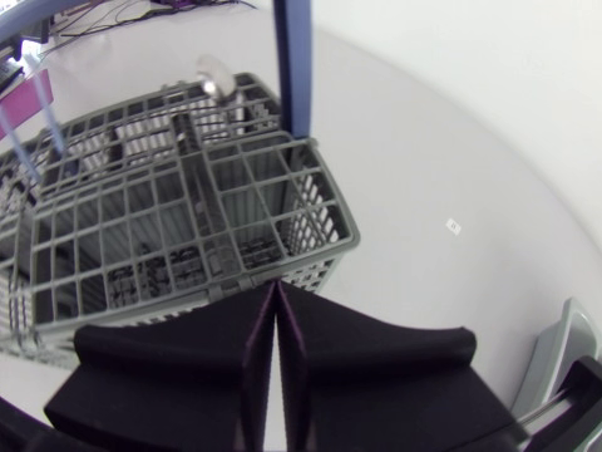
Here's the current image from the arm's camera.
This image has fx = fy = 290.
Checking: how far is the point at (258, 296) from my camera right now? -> 0.084 metres
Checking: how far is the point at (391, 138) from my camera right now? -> 0.347 metres
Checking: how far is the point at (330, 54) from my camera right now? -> 0.467 metres
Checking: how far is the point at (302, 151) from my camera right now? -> 0.142 metres
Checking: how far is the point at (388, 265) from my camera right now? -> 0.251 metres
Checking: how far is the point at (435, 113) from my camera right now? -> 0.404 metres
